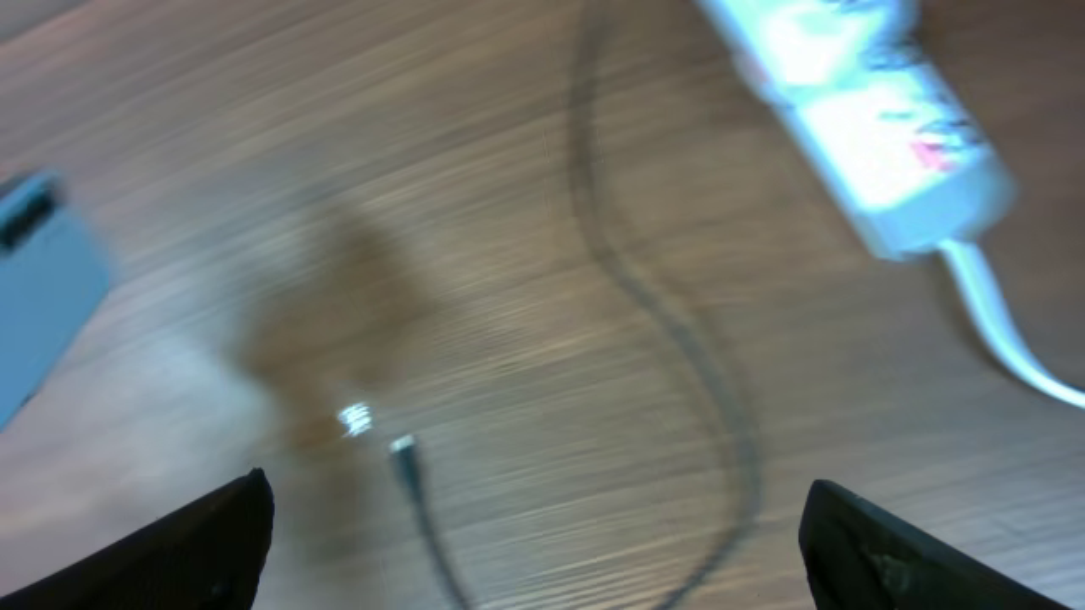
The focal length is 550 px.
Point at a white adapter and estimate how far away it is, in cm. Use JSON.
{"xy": [831, 61], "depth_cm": 27.4}
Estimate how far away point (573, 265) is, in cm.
34.4
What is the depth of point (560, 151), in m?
0.35
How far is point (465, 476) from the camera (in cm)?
34.3
